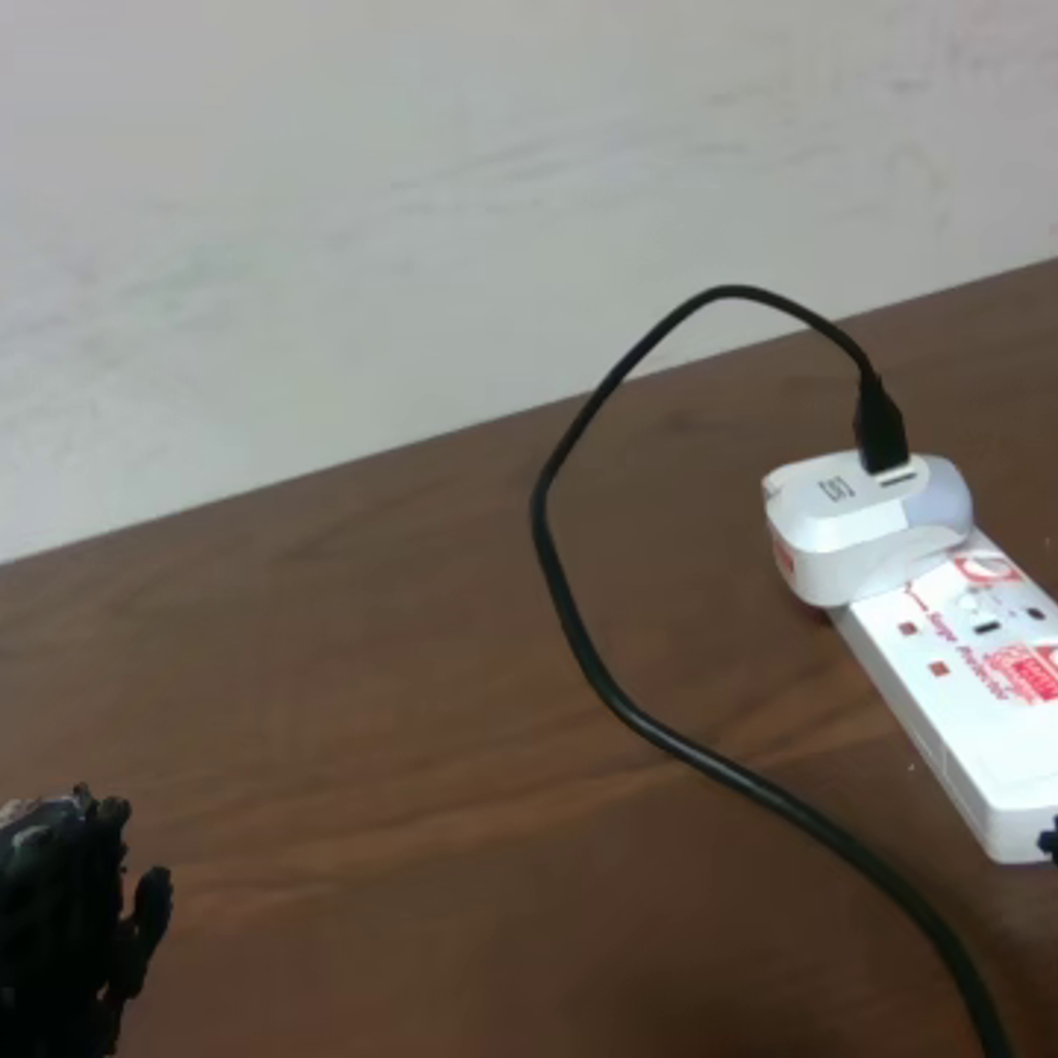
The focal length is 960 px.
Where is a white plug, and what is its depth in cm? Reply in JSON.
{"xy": [862, 527], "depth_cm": 33.3}
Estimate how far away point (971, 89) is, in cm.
56.3
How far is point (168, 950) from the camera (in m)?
0.316
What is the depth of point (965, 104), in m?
0.567
